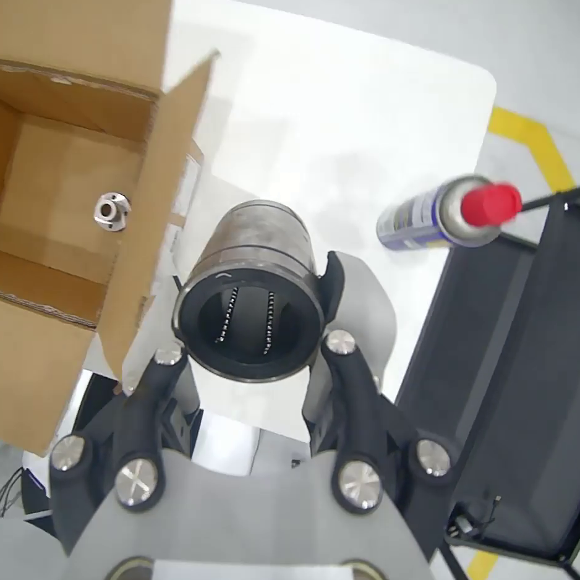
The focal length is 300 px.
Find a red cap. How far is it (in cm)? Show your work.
Pixel: (491, 204)
Edge pixels: (489, 184), (492, 225)
Size in pixels = sqrt((492 - 489)**2 + (225 - 184)**2) = 41 px
True size ~ 3.3 cm
Distance = focal length * true size / size in pixels = 300 * 3.3 / 41 = 24.1 cm
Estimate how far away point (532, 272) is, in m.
0.609
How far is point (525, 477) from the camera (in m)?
0.603
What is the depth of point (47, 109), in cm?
38.7
